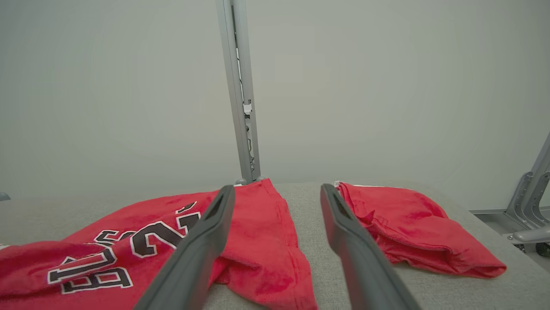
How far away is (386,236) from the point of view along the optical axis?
21.6cm

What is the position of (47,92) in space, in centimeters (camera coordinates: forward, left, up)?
(61.7, 69.3, 23.9)

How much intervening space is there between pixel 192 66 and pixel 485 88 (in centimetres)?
86.0

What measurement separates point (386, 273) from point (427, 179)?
2.749 ft

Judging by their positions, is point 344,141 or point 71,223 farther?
point 344,141

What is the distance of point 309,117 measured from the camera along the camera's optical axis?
0.655 meters

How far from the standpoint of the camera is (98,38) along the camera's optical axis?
0.562 meters

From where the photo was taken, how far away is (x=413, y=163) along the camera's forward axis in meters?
0.709

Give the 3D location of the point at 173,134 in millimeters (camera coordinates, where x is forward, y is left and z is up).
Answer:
(674, 319, 117)

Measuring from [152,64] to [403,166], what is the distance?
0.839 m

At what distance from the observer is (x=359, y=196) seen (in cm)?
29.1

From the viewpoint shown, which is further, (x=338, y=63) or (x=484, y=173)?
(x=484, y=173)

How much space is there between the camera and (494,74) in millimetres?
585

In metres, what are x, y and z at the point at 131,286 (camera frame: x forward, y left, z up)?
(0.206, 0.141, -0.115)

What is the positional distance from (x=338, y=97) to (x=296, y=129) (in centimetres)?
15.5

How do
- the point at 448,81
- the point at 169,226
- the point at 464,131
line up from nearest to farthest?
the point at 169,226 → the point at 448,81 → the point at 464,131

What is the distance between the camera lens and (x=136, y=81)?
1.999 ft

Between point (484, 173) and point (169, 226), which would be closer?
point (169, 226)

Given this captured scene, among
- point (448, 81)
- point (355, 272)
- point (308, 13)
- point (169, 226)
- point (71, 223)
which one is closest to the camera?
point (355, 272)

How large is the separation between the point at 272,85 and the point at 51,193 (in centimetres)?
90.5

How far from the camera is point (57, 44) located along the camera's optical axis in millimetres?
564

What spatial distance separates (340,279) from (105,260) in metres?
0.242

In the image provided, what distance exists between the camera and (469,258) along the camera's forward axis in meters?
0.209
